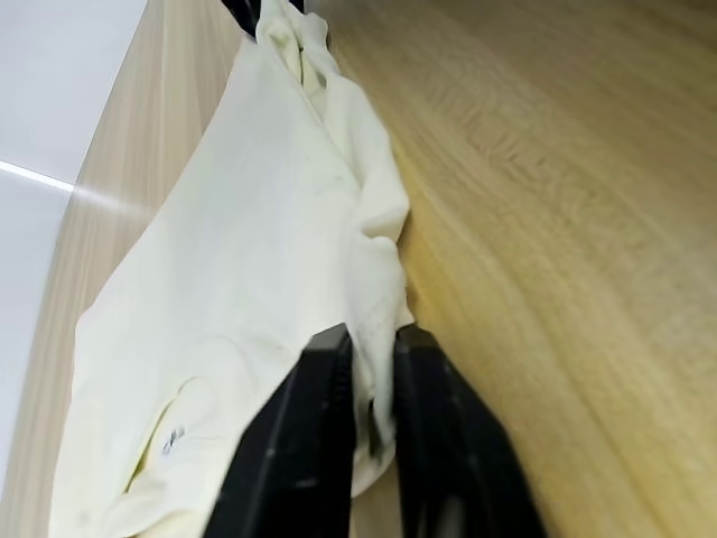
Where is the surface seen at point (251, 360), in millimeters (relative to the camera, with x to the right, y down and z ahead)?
(-46, 29, 137)

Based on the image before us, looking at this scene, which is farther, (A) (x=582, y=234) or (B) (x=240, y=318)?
(B) (x=240, y=318)

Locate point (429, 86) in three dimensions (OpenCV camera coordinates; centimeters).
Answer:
(2.3, -7.5, 12.6)

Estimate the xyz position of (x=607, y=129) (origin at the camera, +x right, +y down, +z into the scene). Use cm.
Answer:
(6.0, -3.9, 8.4)

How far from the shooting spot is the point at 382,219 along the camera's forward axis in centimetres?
11.0

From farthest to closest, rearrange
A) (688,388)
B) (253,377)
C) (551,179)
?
(253,377) → (551,179) → (688,388)

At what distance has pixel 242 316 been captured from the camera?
151 millimetres

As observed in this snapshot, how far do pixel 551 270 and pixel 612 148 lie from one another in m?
0.032

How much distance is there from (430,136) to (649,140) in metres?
0.063

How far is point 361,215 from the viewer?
0.115m

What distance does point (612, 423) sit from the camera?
0.071 metres

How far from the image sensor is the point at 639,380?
0.229 ft

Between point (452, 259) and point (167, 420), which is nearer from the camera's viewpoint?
point (452, 259)

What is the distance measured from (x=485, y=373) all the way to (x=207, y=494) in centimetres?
11.4

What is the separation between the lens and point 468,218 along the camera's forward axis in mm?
103

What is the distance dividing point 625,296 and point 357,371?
6.2 centimetres

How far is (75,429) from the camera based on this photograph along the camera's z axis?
0.781 feet

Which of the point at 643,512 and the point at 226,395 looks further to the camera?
the point at 226,395

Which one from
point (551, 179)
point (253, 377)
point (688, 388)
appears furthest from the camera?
point (253, 377)

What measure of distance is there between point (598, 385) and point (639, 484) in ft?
0.064

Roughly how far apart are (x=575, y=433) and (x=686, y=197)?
0.182 ft

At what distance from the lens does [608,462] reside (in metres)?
0.070

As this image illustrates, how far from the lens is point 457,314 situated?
3.88 inches
